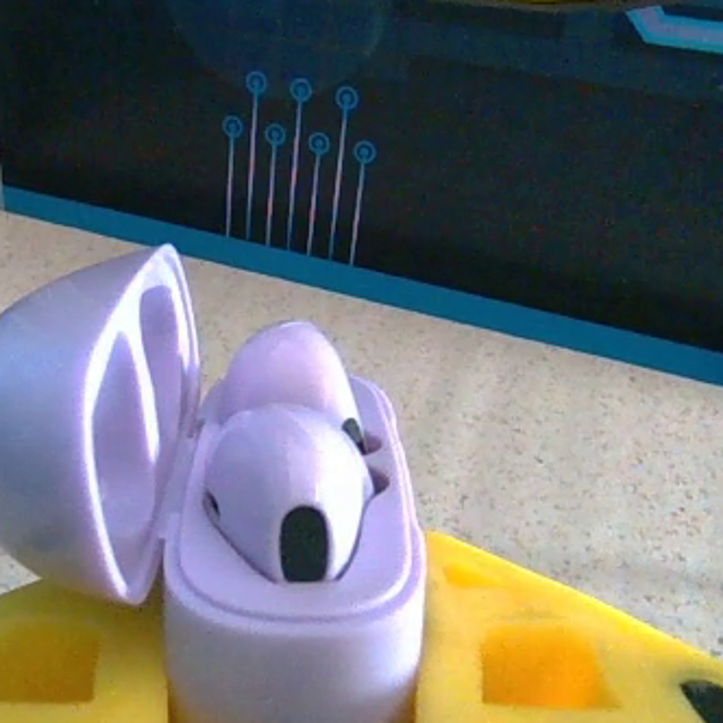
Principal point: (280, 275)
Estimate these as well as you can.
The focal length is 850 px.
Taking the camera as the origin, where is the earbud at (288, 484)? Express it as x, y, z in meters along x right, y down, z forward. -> (0.001, 0.015, 0.061)
